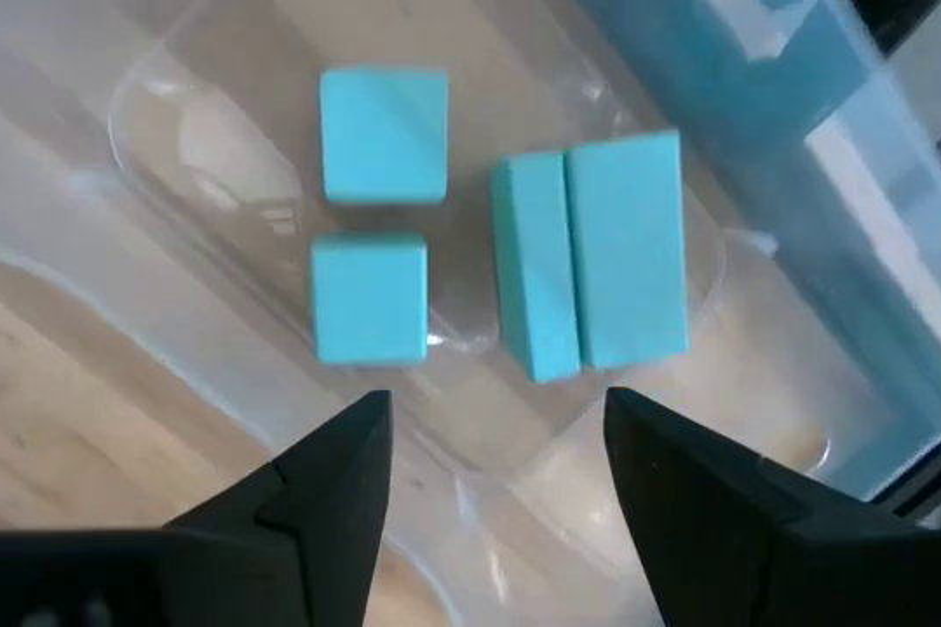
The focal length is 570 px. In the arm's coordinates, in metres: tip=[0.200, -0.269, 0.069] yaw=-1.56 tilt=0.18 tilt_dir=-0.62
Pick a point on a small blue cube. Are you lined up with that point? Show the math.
Small blue cube: pixel (368, 267)
Where the gripper would land: (455, 315)
Error right in the picture ≈ -0.027 m
Error up in the picture ≈ 0.023 m
Picture right, in the arm's axes = (cos(yaw), sin(yaw)) = (cos(-1.56), sin(-1.56)) = (0.011, -1.000)
Picture up, in the arm's axes = (-sin(yaw), cos(yaw)) = (1.000, 0.011)
Move = error right × picture right + error up × picture up = -0.027 × (0.011, -1.000) + 0.023 × (1.000, 0.011) = (0.023, 0.027) m
Goal = tip + move = (0.200, -0.269) + (0.023, 0.027) = (0.223, -0.242) m
Length of the move = √(0.023² + 0.027²) = 0.035 m
Lined up (within 0.02 m)? 0.035 ≥ 0.02, so no
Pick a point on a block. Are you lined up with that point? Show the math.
Block: pixel (384, 103)
Where the gripper would land: (455, 315)
Error right in the picture ≈ -0.022 m
Error up in the picture ≈ 0.062 m
Picture right, in the arm's axes = (cos(yaw), sin(yaw)) = (cos(-1.56), sin(-1.56)) = (0.011, -1.000)
Picture up, in the arm's axes = (-sin(yaw), cos(yaw)) = (1.000, 0.011)
Move = error right × picture right + error up × picture up = -0.022 × (0.011, -1.000) + 0.062 × (1.000, 0.011) = (0.062, 0.023) m
Goal = tip + move = (0.200, -0.269) + (0.062, 0.023) = (0.262, -0.246) m
Length of the move = √(0.062² + 0.023²) = 0.066 m
Lined up (within 0.02 m)? 0.066 ≥ 0.02, so no
